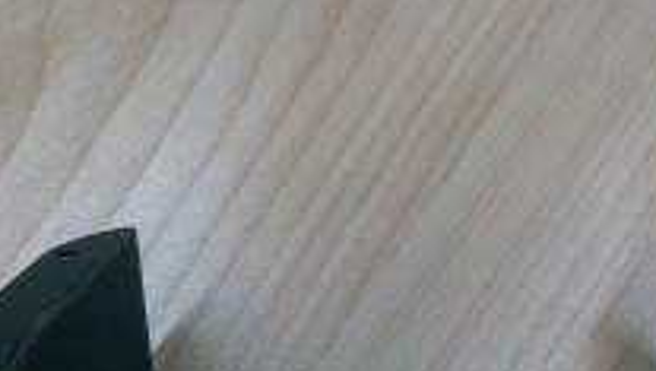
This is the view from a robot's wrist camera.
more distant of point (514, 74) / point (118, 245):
point (514, 74)
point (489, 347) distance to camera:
101 mm
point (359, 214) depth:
115 mm
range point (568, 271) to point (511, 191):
17 mm
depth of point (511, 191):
116 mm
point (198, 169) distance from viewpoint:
121 mm
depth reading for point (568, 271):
108 mm
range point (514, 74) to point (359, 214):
42 mm
